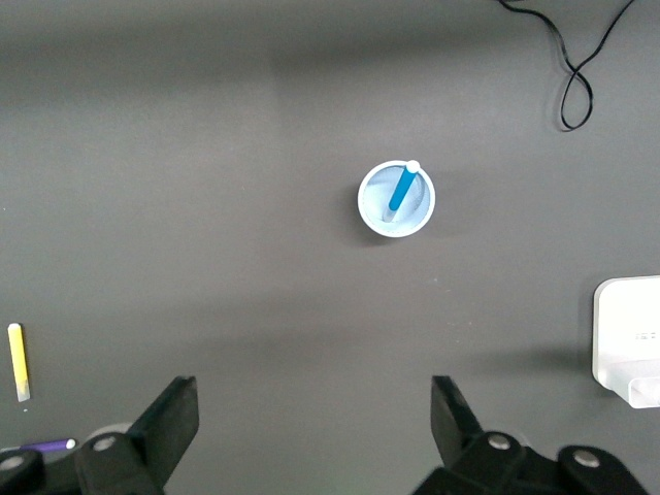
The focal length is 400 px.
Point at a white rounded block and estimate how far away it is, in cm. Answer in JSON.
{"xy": [629, 340], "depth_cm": 58.0}
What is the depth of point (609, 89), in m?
0.53
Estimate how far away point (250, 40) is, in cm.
54.1
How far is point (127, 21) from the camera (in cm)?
54.5
